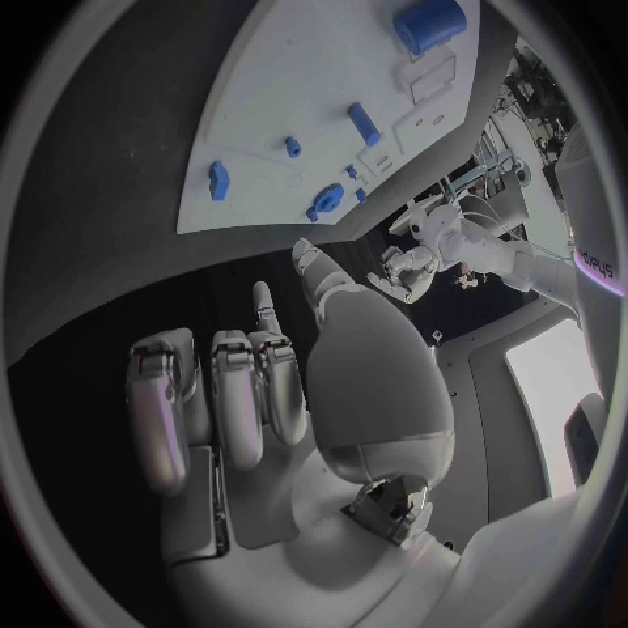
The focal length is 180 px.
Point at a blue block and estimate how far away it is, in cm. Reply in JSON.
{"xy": [219, 177], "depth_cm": 12.2}
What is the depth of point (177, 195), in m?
0.133
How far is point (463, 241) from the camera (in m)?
0.282
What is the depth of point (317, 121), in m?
0.128
